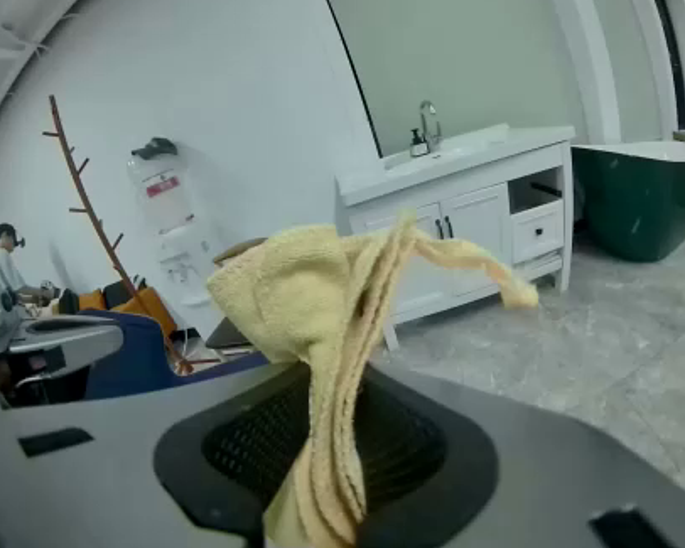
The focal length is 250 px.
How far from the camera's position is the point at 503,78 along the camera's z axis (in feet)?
3.729

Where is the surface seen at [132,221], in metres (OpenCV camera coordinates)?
(-1.479, -0.327, 1.450)

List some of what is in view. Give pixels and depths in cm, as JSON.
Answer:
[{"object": "cloth", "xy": [328, 351], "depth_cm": 9.9}]

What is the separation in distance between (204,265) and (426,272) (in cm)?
116.0

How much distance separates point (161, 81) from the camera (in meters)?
1.037

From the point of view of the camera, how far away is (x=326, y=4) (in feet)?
2.880

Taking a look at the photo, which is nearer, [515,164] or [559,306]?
[515,164]

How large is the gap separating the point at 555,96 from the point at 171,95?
2.466 metres

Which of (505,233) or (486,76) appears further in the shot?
(486,76)

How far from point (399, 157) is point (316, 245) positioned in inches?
51.09

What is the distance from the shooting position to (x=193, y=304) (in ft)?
4.506

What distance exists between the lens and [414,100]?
1.224 meters

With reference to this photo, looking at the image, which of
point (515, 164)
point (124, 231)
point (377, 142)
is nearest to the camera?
point (515, 164)

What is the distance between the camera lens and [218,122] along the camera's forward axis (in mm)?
1170

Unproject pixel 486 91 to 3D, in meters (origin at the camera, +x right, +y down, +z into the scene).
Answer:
(0.889, -1.069, 1.181)

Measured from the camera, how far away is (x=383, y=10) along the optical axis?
983 mm

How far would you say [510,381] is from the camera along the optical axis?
88.4 cm

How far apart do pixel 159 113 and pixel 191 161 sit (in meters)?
0.373
